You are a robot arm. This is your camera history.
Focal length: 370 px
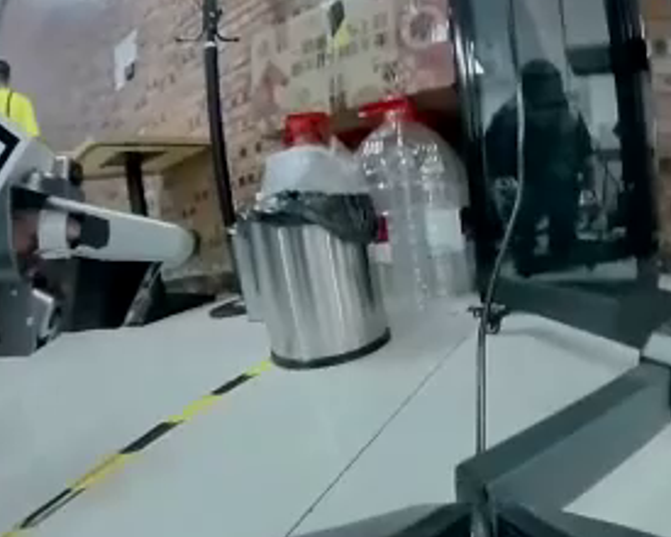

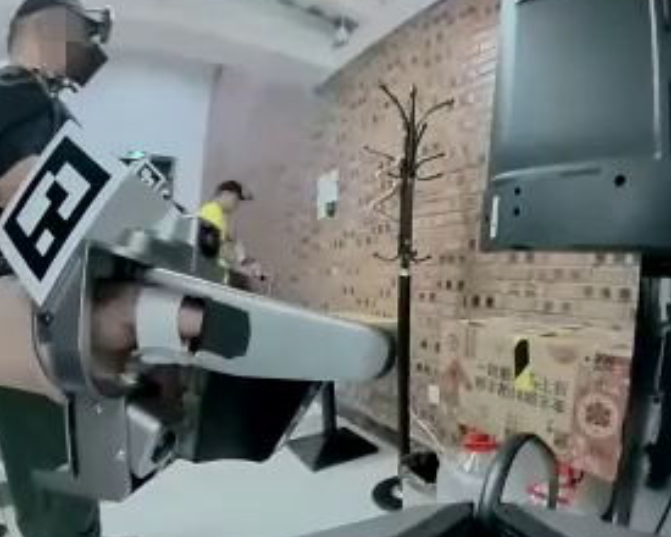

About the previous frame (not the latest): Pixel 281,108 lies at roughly 1010 mm from the camera.
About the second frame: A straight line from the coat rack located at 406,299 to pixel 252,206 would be 3032 mm long.
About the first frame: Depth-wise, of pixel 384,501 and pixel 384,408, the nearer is pixel 384,501.
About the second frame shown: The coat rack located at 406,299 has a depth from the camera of 1406 mm.
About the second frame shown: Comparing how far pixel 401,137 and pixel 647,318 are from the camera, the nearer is pixel 647,318.
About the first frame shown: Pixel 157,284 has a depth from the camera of 1877 mm.
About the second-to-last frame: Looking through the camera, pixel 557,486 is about 150 mm away.
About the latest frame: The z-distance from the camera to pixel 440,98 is 1695 mm.
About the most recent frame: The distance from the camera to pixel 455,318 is 1523 mm.
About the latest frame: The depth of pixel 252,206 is 4120 mm.
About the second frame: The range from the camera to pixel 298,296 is 3065 mm.
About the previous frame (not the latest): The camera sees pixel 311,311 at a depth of 655 mm.
